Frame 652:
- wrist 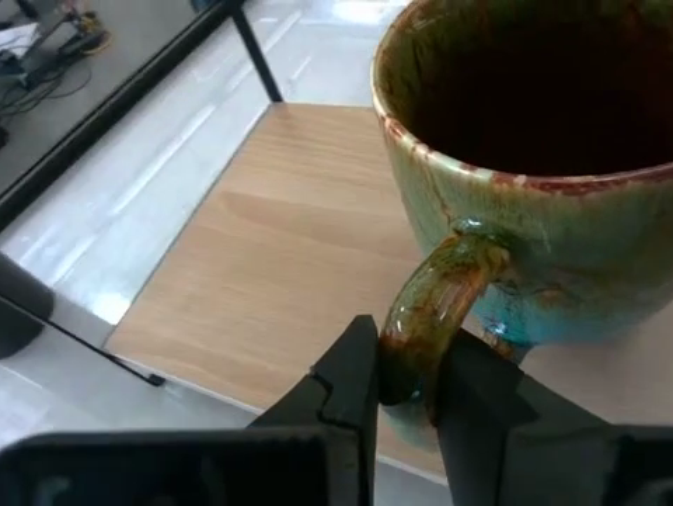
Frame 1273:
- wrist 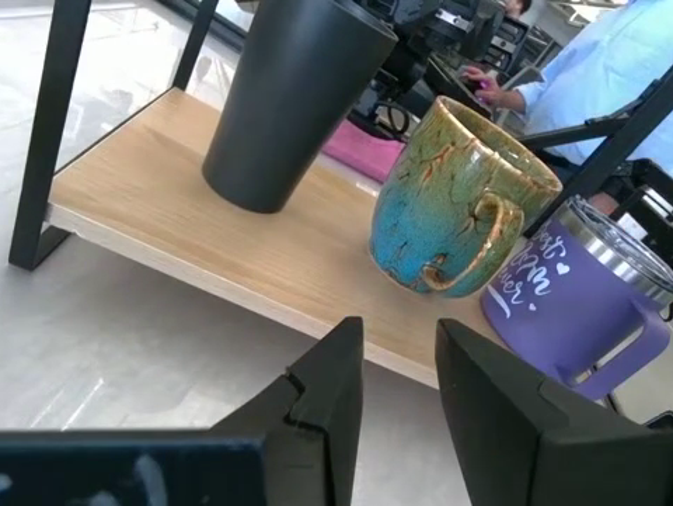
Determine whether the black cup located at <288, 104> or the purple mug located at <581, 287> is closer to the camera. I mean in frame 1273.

black cup

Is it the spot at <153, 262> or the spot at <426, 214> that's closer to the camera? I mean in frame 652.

spot at <426, 214>

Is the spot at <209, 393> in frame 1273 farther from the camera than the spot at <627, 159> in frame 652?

yes

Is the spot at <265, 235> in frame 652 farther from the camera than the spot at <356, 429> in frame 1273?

yes

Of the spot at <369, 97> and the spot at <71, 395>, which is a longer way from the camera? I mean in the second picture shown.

spot at <369, 97>

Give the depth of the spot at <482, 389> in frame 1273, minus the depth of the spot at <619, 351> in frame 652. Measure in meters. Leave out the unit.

-0.115

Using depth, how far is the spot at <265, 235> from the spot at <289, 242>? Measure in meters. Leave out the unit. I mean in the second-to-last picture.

0.017

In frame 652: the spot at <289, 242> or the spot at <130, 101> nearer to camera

spot at <289, 242>

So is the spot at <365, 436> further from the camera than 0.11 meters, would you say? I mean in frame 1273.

yes

